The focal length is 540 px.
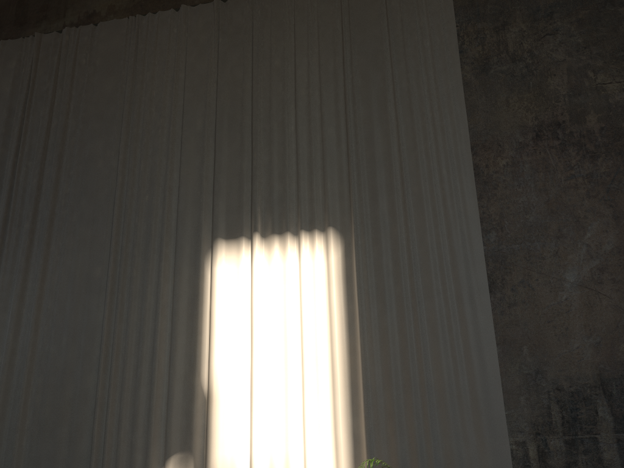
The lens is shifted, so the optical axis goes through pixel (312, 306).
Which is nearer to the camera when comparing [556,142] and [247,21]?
[556,142]

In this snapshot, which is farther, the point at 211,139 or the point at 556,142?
the point at 211,139

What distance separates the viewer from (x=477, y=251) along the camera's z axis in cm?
673

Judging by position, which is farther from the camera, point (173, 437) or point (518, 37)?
point (518, 37)

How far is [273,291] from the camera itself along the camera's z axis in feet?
23.2

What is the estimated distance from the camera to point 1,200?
8413 mm

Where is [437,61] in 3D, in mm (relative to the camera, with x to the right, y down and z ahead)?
(1774, -3474, 7587)

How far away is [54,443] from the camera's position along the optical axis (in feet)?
23.2

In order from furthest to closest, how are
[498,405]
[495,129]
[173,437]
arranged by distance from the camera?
[495,129], [173,437], [498,405]

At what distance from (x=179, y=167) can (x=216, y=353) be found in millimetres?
2971

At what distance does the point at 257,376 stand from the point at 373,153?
3.42m

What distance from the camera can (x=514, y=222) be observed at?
6895 millimetres

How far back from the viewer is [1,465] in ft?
23.6

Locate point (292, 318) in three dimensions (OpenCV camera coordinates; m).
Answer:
(-0.26, 0.15, 6.93)

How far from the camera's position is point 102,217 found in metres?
7.94

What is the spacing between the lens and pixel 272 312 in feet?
23.0

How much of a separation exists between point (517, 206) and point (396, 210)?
61.3 inches

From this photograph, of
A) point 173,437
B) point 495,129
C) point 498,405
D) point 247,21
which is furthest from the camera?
point 247,21

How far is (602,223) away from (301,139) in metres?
4.12

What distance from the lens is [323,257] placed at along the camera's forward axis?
23.4 ft

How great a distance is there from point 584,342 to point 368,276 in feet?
8.79

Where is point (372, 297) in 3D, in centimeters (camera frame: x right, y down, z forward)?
(76, -12, 681)

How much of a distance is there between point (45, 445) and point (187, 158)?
14.6 ft
